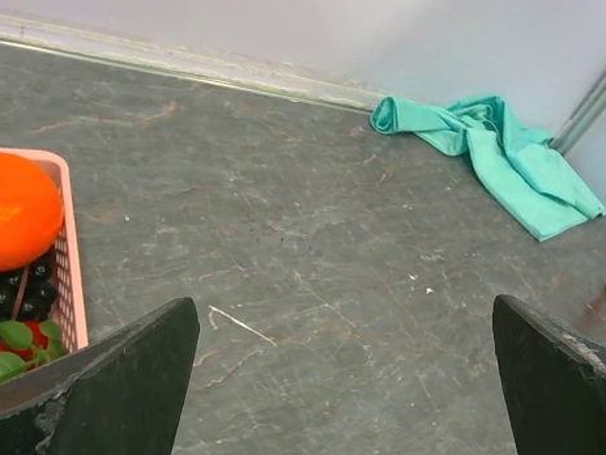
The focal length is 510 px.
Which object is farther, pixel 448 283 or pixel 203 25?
pixel 203 25

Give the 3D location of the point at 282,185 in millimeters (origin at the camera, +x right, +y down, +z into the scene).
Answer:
(-23, -51, 621)

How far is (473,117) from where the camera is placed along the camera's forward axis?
0.90 meters

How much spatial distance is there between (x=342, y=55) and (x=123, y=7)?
0.31 metres

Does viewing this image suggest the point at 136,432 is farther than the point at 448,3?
No

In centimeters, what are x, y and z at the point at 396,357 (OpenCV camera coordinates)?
(9.2, 12.8, 49.3)

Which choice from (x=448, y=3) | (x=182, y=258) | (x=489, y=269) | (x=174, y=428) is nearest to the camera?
(x=174, y=428)

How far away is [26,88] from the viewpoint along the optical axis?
0.59 meters

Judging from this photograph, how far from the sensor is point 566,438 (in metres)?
0.09

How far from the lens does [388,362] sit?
486 millimetres

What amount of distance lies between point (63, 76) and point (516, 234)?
0.63 meters

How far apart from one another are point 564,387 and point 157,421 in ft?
0.29

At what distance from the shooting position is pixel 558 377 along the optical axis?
9.6 cm

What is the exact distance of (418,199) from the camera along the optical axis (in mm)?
703

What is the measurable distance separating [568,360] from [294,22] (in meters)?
0.72

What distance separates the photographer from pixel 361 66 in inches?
32.07

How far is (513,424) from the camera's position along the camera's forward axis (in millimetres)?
124

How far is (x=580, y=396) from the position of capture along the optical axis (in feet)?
0.28

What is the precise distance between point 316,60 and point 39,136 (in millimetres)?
413

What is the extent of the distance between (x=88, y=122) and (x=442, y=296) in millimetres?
441

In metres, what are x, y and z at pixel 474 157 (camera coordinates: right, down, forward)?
(0.275, -0.112, 0.798)

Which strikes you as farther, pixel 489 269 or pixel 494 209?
pixel 494 209

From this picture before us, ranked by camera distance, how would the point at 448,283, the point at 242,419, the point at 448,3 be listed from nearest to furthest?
the point at 242,419
the point at 448,283
the point at 448,3
